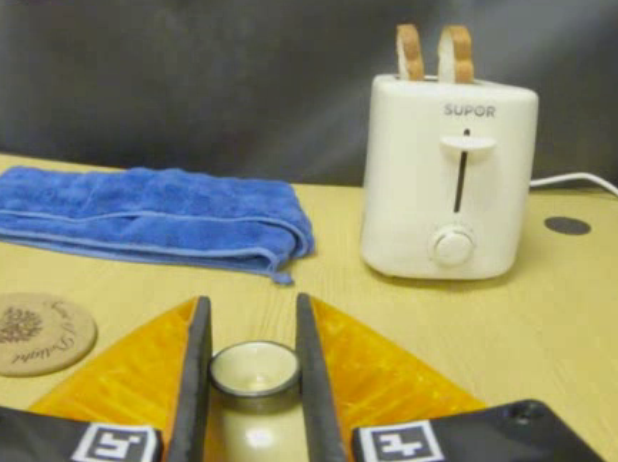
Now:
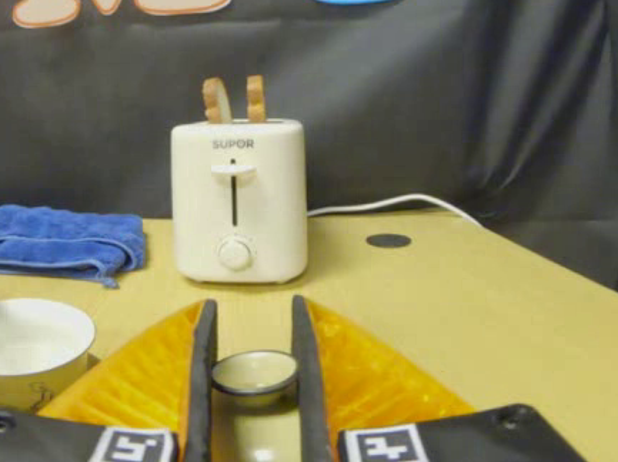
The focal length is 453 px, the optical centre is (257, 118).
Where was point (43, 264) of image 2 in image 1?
[193, 251]
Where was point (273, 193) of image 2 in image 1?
[505, 173]
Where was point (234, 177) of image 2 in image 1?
[466, 152]
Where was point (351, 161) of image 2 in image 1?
hidden
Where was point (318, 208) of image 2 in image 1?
hidden
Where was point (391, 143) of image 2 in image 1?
[563, 116]
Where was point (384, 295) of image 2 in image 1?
[598, 297]
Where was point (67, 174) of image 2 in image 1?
[193, 129]
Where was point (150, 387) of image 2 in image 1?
on the gripper
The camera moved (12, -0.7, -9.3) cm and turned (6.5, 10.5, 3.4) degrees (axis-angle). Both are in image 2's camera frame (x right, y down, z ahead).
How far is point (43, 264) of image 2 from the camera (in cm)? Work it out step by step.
In image 1: (193, 251)
Lens distortion: too large to triangulate
Estimated depth ≈ 43.0 cm
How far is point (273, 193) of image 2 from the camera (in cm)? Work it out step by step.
In image 1: (505, 173)
Lens distortion: too large to triangulate
Estimated depth ≈ 42.6 cm
